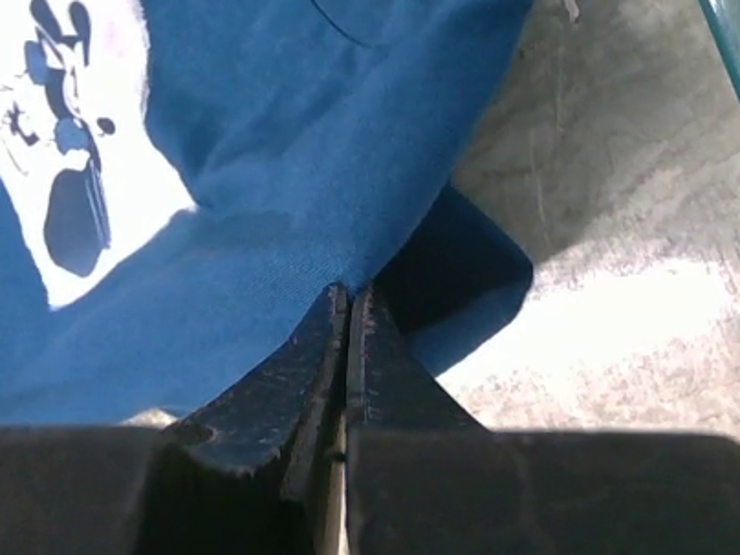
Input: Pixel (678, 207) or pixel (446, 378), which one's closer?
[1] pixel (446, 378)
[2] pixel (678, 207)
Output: [2] pixel (678, 207)
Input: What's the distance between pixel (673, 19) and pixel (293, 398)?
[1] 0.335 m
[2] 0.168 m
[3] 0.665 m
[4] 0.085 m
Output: [2] 0.168 m
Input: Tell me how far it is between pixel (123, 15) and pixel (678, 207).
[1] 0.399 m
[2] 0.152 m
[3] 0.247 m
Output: [3] 0.247 m
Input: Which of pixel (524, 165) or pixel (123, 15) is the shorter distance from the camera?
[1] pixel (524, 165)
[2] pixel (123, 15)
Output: [1] pixel (524, 165)
